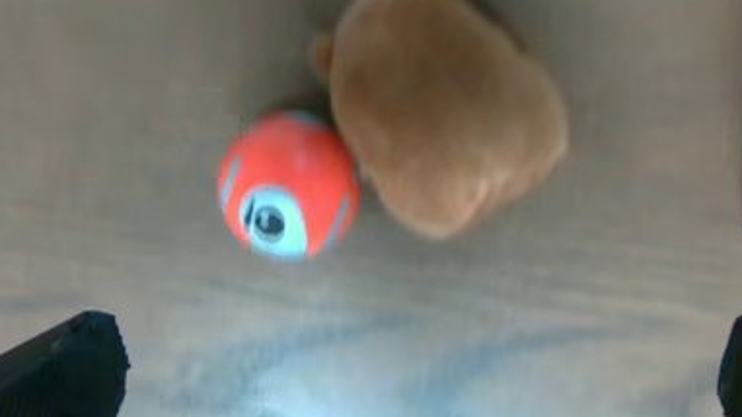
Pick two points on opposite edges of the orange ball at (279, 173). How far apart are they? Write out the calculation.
True size ≈ 5.5 cm
Edge pixels: (253, 130), (324, 248)
Size in pixels = √((324 − 253)² + (248 − 130)²) = 138 px
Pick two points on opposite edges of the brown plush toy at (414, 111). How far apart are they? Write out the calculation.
True size ≈ 7.4 cm
Edge pixels: (352, 152), (517, 45)
Size in pixels = √((517 − 352)² + (152 − 45)²) = 197 px
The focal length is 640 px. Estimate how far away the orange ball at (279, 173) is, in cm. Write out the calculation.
Distance from the camera = focal length × true size / size in pixels = 640 × 5.5 / 138 = 25.5 cm
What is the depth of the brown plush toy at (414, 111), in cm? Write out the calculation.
Distance from the camera = focal length × true size / size in pixels = 640 × 7.4 / 197 = 24.0 cm
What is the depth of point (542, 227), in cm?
30.1
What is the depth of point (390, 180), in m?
0.234
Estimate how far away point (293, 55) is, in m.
0.308
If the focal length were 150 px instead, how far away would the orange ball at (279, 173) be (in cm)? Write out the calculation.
Distance from the camera = focal length × true size / size in pixels = 150 × 5.5 / 138 = 6.0 cm
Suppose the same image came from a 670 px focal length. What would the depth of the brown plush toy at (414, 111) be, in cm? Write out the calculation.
Distance from the camera = focal length × true size / size in pixels = 670 × 7.4 / 197 = 25.2 cm
